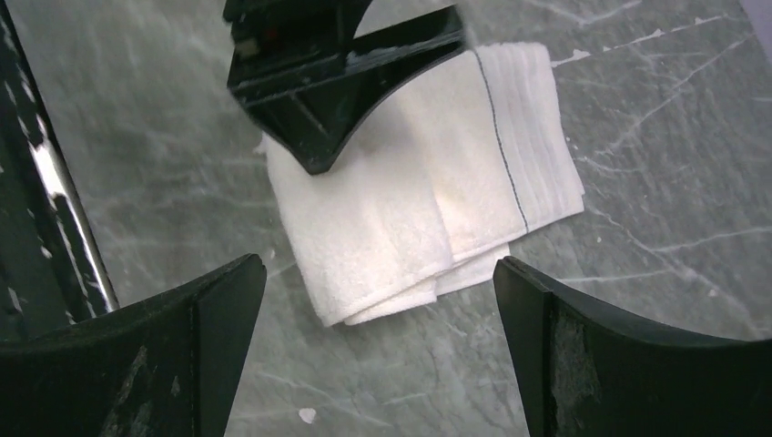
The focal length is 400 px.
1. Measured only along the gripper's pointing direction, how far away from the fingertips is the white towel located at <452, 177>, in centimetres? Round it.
12
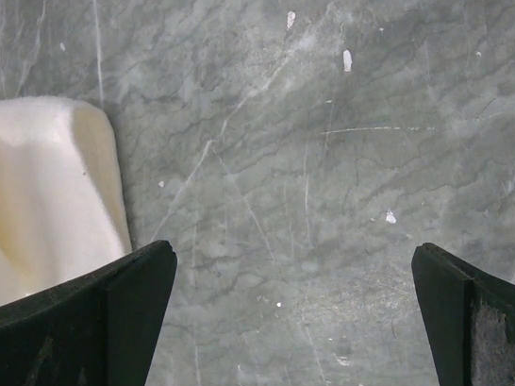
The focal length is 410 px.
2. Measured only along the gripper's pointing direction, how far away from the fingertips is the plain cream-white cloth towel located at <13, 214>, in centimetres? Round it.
10
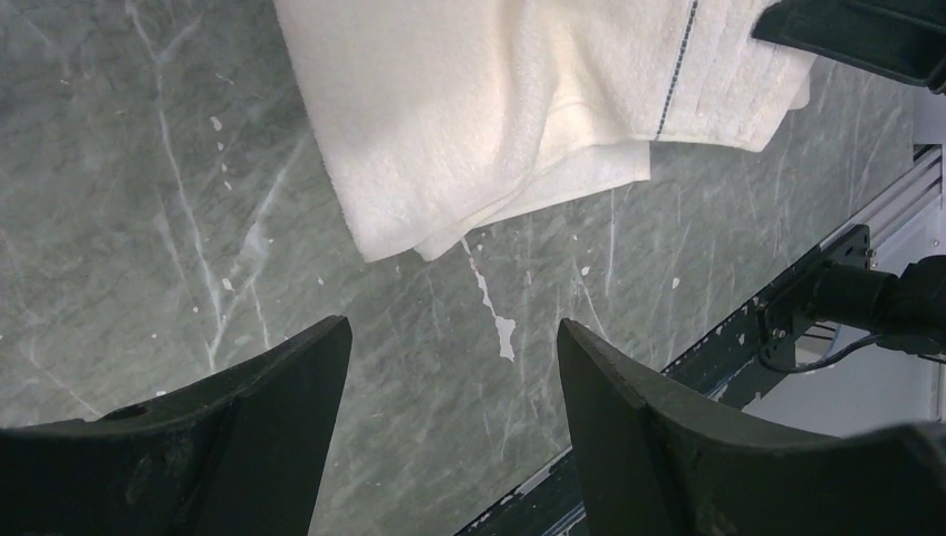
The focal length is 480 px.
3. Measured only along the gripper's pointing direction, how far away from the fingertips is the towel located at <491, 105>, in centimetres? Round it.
17
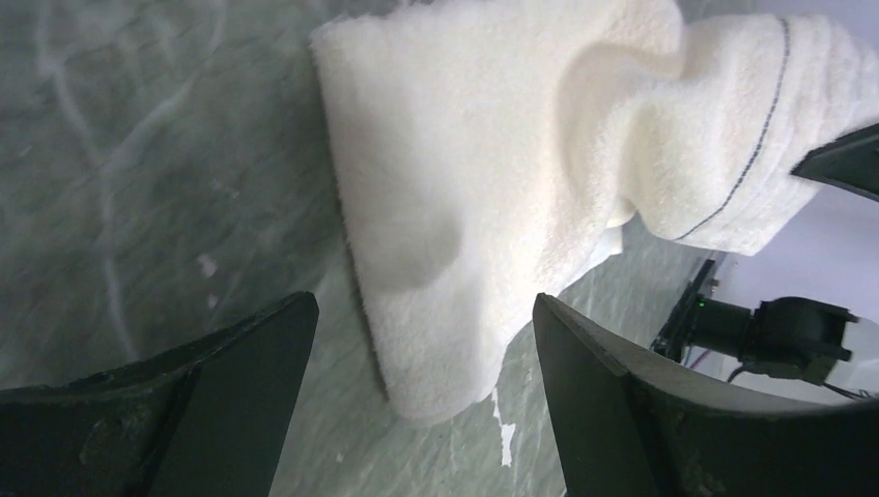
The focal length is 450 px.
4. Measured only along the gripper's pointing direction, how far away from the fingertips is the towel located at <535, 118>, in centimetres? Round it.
9
